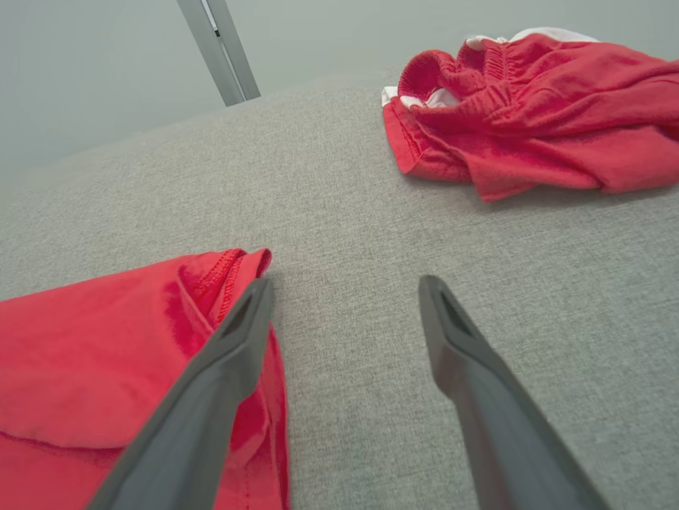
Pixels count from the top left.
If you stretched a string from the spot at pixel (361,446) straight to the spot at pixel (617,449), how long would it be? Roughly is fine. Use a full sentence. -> The actual distance between the spot at pixel (361,446) and the spot at pixel (617,449) is close to 9 cm.
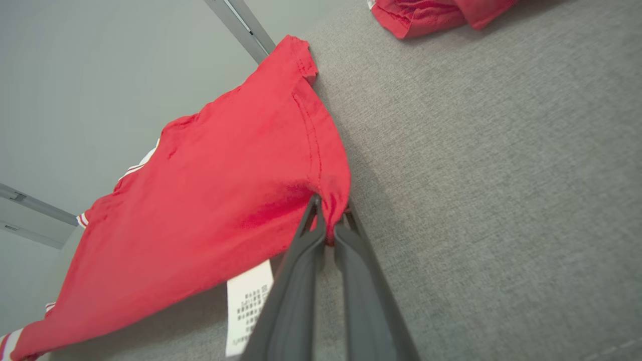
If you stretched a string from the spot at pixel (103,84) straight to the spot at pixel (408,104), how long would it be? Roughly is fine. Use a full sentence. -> The actual distance between the spot at pixel (103,84) and the spot at pixel (408,104) is close to 86 cm.
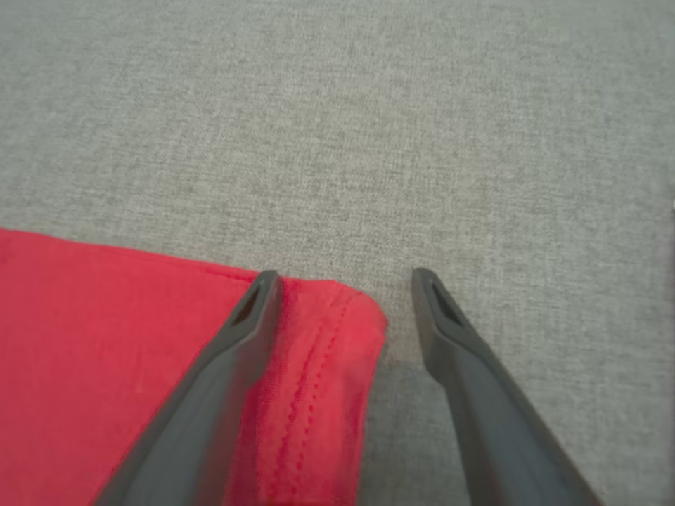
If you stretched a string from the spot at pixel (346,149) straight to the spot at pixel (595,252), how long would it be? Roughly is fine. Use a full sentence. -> The actual distance between the spot at pixel (346,149) and the spot at pixel (595,252) is close to 8 cm.
